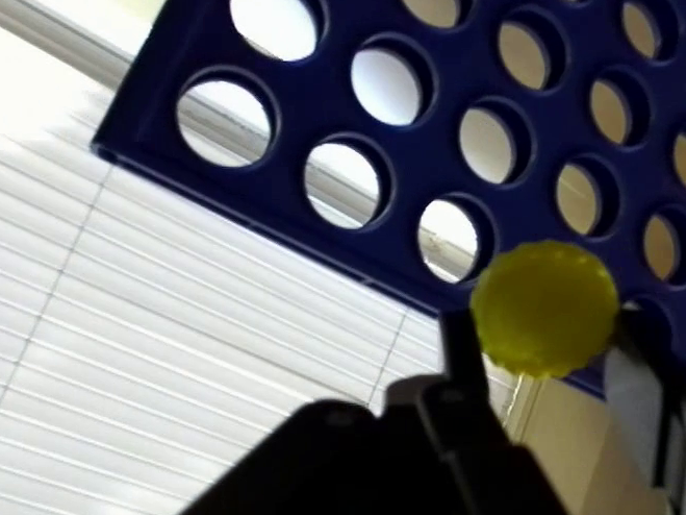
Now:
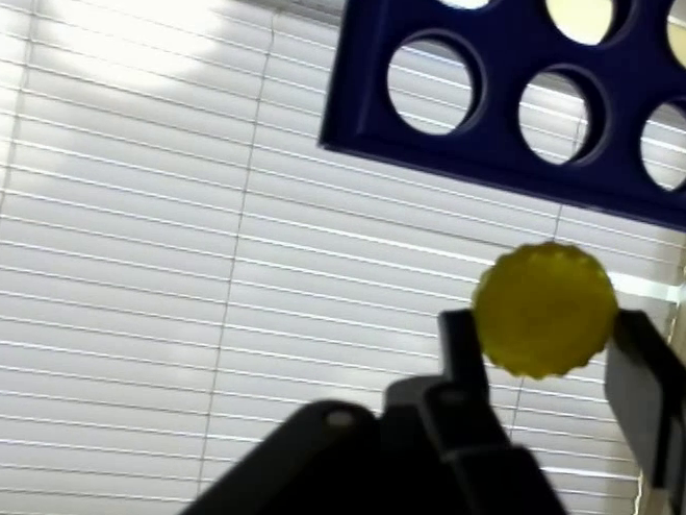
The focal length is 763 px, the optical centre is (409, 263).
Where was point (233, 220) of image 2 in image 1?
[40, 299]
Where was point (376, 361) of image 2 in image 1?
[159, 480]
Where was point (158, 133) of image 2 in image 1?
out of view
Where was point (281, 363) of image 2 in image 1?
[51, 464]
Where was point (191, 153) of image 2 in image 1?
[11, 219]
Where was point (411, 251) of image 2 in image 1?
[225, 369]
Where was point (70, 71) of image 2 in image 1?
out of view
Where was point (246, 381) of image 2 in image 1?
[4, 477]
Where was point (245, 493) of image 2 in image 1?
on the gripper
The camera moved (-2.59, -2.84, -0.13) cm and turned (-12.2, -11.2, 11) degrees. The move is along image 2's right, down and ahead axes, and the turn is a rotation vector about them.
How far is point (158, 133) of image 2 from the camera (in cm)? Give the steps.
Same point in image 1: out of view, so can't triangulate
Depth by eye ≈ 68.5 cm
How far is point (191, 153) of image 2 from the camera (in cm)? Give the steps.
Same point in image 1: (11, 219)
Lens distortion: small
With the camera's turn undone = (11, 219) rotated by (12.2, 11.2, -11) degrees = (162, 122)
Shift in y = 122 − 153 = -31 px
Pixels from centre = 122 − 263 = -141 px
Depth = (focal length × move down − pixels from centre × move ahead) ÷ shift = (763 × (-2.84) − (-141) × (-0.13)) ÷ (-31) = (-2166.92 − 18.33) ÷ (-31) = -2185.25 ÷ (-31) = 70.5 cm
